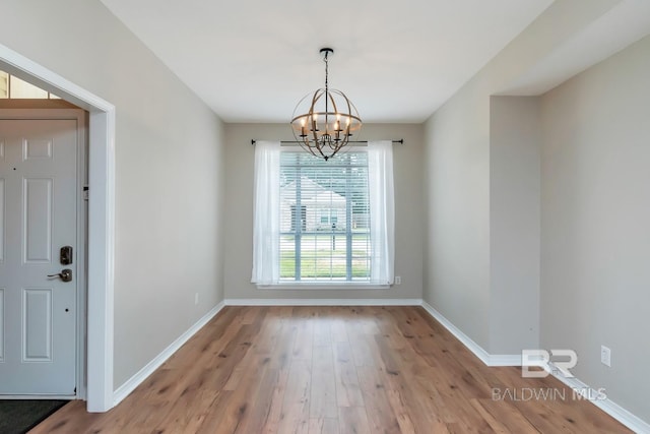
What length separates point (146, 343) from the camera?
2.90 metres

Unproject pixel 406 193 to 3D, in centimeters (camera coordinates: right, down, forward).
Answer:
(127, -36, 523)

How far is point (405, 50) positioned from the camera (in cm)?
289

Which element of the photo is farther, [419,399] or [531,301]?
[531,301]

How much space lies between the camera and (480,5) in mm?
2273

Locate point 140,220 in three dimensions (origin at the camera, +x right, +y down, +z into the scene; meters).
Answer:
(-1.52, 0.03, 2.79)

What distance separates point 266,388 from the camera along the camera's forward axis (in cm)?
267

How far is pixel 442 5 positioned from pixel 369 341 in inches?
124

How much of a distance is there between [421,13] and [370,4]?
39 centimetres

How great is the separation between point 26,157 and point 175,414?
2.16 m

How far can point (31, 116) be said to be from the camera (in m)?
2.49

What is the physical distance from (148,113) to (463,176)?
3.18 metres

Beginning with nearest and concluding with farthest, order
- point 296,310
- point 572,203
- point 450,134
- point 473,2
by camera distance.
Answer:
point 473,2 → point 572,203 → point 450,134 → point 296,310

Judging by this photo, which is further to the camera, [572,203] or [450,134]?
[450,134]

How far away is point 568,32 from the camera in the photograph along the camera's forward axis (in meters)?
2.11

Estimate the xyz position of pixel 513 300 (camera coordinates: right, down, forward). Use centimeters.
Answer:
(174, 77, 313)

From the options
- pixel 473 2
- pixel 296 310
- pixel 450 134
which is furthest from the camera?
pixel 296 310

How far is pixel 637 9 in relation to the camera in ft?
5.96

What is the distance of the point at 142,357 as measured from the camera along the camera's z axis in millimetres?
2828

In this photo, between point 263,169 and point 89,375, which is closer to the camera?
point 89,375

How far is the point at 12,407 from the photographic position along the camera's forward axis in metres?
2.38

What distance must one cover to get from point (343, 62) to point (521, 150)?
1.83m

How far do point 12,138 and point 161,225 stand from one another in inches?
48.1
